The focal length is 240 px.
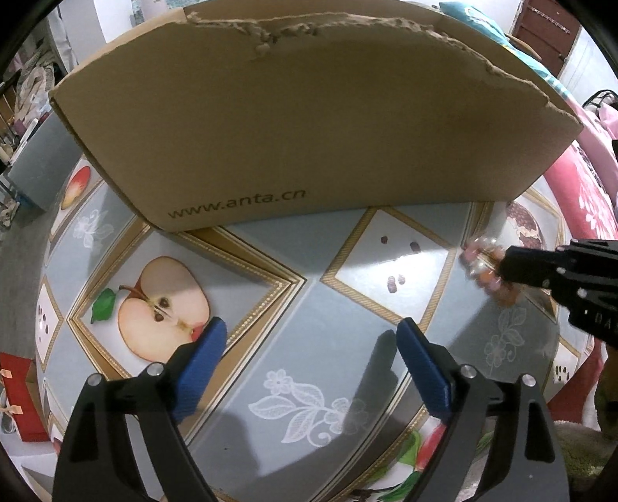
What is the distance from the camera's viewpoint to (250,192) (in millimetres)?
110

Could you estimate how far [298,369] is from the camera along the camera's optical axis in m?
0.11

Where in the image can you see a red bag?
(20, 386)

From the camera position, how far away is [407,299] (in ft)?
0.41

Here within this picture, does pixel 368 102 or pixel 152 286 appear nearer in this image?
pixel 368 102

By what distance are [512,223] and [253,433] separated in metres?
0.24

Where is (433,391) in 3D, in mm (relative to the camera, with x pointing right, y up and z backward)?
(44, -49, -66)

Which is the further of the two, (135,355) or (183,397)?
(135,355)

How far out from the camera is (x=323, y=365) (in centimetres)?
10.9

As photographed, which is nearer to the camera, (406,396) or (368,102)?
(368,102)

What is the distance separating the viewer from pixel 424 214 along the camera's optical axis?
0.15 m

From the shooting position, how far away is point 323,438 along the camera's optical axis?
0.09 m

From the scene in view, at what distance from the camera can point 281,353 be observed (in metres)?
0.11

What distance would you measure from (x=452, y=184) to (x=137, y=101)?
160 mm

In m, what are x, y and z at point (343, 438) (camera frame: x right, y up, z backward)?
(0.018, -0.094, -0.093)

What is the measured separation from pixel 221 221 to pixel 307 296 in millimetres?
64

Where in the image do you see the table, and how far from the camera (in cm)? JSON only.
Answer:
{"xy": [347, 301], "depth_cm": 12.3}

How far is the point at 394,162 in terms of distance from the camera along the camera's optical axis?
0.10 metres

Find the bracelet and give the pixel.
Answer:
(480,262)

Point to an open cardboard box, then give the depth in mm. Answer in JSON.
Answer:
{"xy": [308, 113], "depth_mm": 73}
